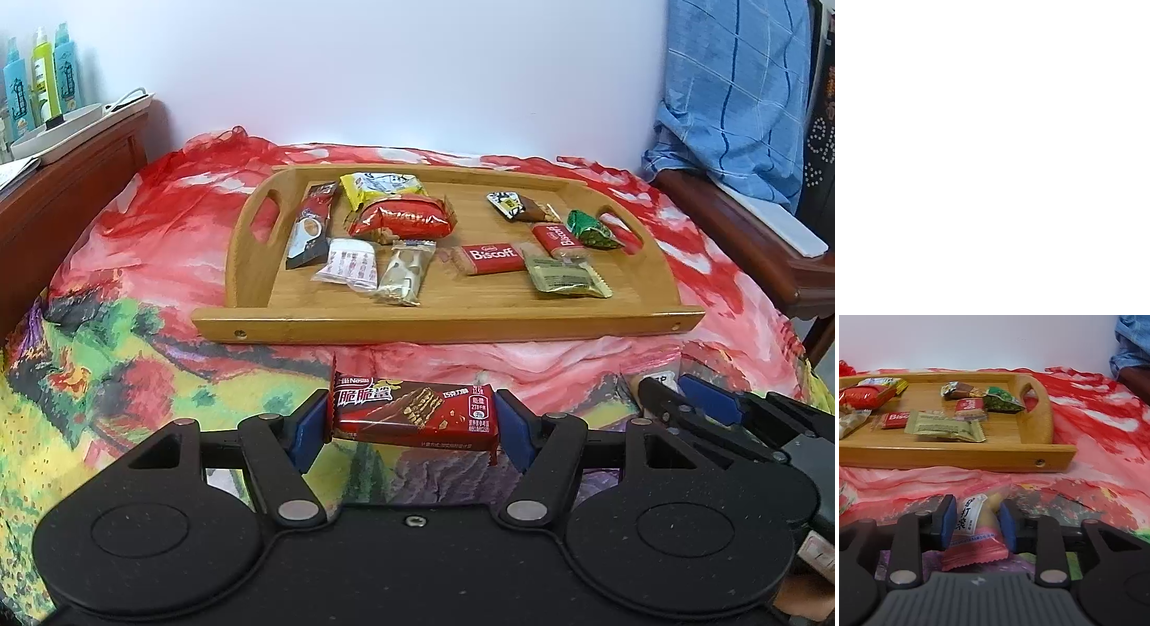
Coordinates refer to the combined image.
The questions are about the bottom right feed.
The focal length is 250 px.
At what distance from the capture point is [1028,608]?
1.97 inches

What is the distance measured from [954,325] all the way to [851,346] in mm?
313

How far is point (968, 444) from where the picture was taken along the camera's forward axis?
0.216 metres

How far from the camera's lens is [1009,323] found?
0.582 m

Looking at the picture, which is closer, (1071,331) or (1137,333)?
(1137,333)

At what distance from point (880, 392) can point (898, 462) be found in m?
0.121

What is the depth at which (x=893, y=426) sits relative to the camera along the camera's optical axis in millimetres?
269

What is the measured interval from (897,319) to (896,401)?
38.8cm

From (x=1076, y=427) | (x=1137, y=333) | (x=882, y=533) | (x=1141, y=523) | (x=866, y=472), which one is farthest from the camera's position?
(x=1137, y=333)

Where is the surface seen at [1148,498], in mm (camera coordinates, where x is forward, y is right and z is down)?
(207, 143, 30)

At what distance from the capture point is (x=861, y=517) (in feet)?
0.592

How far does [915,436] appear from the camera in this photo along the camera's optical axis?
259 millimetres

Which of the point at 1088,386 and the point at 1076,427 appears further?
the point at 1088,386

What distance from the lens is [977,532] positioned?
12.9 centimetres

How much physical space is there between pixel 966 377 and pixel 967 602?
1.356ft

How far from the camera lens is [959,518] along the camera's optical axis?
133 millimetres

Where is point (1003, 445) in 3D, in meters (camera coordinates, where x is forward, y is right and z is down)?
(0.216, 0.007, -0.021)
